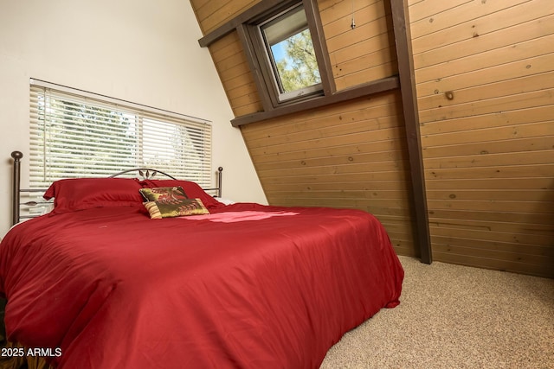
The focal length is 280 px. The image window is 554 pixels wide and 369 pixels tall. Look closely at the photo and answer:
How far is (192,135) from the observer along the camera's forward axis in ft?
10.3

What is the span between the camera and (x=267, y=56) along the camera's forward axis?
290 centimetres

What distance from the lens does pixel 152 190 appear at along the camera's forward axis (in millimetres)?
2211

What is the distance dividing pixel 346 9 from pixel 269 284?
2.14m

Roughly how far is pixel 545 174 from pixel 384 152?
1106mm

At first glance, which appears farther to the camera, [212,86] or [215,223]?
[212,86]

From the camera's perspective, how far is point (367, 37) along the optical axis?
2182 millimetres

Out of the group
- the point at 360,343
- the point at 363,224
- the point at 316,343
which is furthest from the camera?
the point at 363,224

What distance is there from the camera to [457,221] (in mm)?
2488

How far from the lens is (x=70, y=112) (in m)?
2.25

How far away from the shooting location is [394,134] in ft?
8.02

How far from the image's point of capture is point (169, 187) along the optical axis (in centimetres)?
240

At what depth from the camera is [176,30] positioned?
117 inches

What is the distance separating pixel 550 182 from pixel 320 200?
6.49ft

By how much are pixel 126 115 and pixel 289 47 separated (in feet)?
5.58

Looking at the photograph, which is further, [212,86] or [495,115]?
[212,86]

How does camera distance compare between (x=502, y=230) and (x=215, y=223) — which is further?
(x=502, y=230)

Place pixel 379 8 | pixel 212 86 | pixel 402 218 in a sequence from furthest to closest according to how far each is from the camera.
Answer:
pixel 212 86
pixel 402 218
pixel 379 8

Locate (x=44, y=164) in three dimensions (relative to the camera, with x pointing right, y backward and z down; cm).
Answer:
(-174, -210, -15)

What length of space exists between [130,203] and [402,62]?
2.30 meters

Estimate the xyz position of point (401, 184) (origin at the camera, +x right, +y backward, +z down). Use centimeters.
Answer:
(117, -264, 0)

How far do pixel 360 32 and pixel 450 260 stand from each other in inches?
87.9

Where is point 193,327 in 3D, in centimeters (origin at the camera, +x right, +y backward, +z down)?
(-23, -79, 40)
